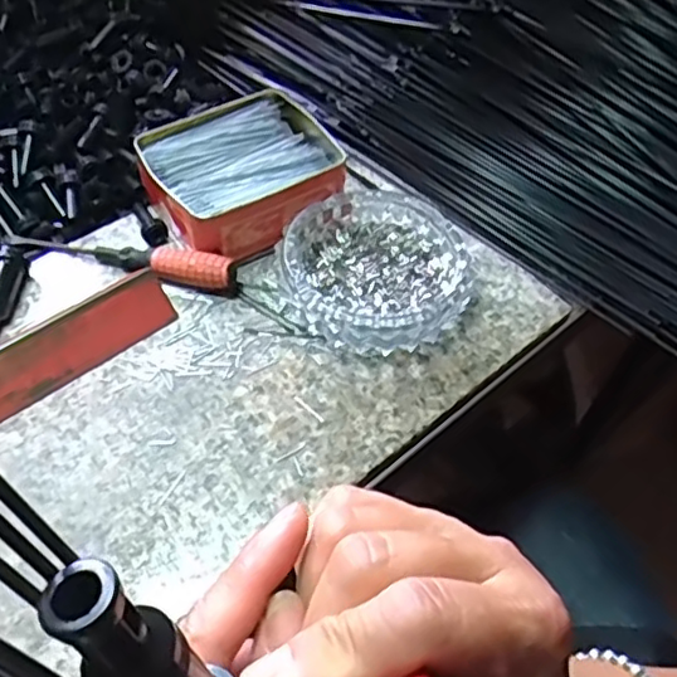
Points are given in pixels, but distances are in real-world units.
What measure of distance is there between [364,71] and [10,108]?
284mm

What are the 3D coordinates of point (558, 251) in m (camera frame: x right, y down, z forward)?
(0.158, -0.063, 0.519)

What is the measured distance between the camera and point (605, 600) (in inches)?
19.55

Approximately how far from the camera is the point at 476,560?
186 mm

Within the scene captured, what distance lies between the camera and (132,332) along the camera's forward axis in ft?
1.460

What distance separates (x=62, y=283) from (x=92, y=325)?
0.227ft

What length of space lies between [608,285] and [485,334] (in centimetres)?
10.0

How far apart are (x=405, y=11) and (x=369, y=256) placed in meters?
0.283

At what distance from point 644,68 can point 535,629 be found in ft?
1.852

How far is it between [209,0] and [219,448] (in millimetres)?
482

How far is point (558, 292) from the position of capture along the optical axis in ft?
1.645

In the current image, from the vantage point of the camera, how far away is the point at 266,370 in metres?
0.440

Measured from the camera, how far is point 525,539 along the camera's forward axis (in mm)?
541

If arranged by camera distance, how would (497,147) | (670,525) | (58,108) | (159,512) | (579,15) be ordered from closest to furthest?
(159,512) < (58,108) < (497,147) < (579,15) < (670,525)

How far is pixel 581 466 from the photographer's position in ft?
4.276

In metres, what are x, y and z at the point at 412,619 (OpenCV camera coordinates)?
(0.016, 0.062, 0.159)

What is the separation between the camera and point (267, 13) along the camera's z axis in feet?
2.174

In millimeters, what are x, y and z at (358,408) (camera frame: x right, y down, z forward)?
(12, 41, 426)

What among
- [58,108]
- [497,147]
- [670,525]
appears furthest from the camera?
[670,525]

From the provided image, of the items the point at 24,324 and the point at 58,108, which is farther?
the point at 58,108

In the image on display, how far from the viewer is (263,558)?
0.626ft

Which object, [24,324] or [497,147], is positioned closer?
[24,324]
